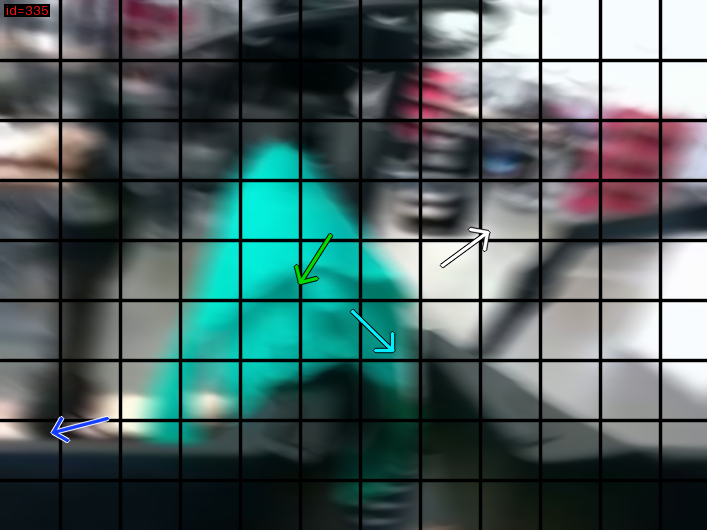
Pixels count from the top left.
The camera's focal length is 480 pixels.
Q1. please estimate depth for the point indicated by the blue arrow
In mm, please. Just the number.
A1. 598

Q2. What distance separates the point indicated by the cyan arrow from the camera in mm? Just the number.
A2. 97

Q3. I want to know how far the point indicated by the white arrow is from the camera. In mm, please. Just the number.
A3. 4692

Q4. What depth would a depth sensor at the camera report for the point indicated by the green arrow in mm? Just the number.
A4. 100

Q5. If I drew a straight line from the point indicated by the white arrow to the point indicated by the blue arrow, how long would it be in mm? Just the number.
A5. 4459

